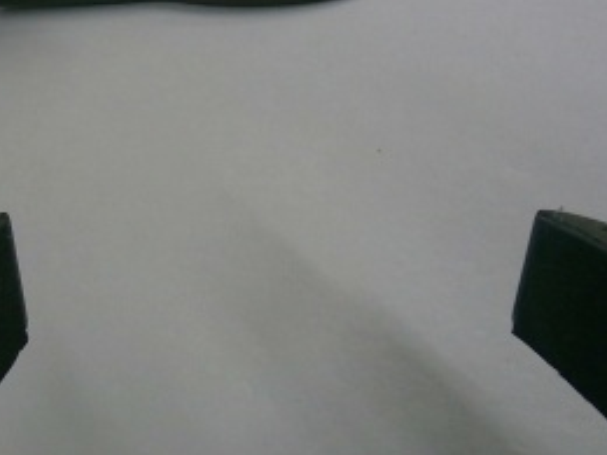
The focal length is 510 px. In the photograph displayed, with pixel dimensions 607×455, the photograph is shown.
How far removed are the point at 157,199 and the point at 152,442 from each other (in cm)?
8.3

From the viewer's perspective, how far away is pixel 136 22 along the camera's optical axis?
235 mm

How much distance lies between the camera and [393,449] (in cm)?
12.9

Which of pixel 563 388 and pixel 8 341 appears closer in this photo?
pixel 8 341

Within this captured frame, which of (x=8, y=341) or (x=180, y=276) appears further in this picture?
(x=180, y=276)

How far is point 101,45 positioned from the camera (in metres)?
0.230

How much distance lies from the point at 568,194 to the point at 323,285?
0.075 m

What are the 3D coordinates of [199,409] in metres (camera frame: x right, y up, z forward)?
(-0.030, -0.052, 0.140)

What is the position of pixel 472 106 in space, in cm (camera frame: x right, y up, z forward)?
(5.6, 4.1, 18.1)

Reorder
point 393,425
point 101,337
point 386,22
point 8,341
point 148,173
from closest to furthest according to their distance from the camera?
1. point 8,341
2. point 393,425
3. point 101,337
4. point 148,173
5. point 386,22

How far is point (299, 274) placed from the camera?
6.18 inches

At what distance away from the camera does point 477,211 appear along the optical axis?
0.160m

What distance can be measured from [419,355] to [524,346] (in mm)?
26

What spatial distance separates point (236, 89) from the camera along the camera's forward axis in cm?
20.1

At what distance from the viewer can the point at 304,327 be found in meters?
0.148

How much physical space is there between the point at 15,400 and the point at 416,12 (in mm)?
202

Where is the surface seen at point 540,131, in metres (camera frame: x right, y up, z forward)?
(0.073, 0.030, 0.171)

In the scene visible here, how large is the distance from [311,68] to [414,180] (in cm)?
6.5

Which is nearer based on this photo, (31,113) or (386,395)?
(386,395)

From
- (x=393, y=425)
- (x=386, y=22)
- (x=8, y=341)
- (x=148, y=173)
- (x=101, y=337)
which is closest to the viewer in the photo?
(x=8, y=341)

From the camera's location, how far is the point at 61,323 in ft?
0.523

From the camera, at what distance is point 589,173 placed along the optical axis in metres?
0.161
